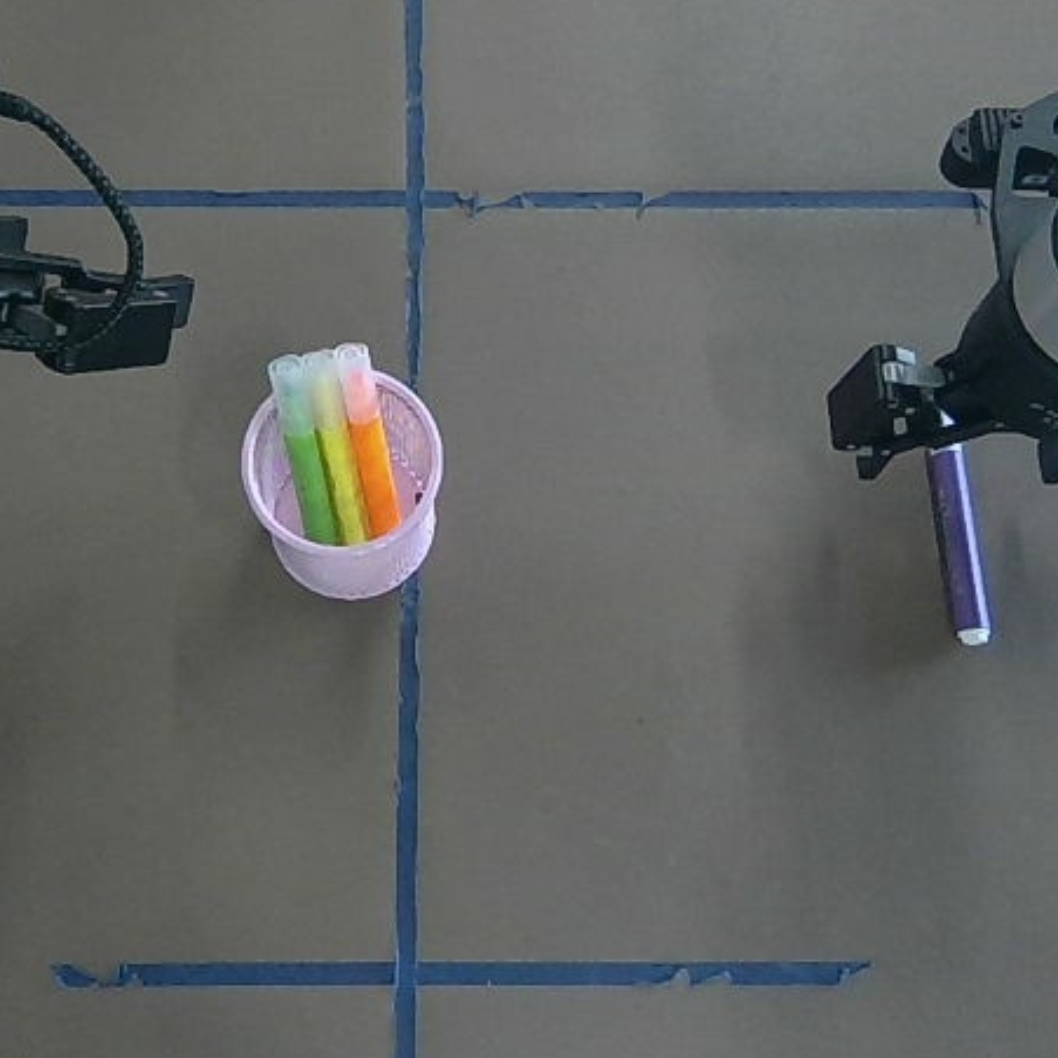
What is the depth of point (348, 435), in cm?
76.2
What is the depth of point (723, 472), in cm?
84.6
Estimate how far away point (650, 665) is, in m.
0.806
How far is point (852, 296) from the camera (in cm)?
88.4
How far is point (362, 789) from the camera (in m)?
0.787
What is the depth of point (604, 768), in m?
0.791
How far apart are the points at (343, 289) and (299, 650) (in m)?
0.196
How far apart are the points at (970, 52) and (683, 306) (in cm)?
23.3
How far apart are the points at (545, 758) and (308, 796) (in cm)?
11.5
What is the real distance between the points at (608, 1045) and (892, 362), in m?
0.334
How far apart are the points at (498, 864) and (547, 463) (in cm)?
20.2
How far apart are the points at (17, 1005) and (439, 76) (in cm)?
52.8
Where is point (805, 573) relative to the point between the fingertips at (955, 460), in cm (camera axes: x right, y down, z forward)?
-6.9, 5.7, 2.2
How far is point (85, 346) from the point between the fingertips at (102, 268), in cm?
11.7
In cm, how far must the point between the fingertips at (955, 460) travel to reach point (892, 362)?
11.9
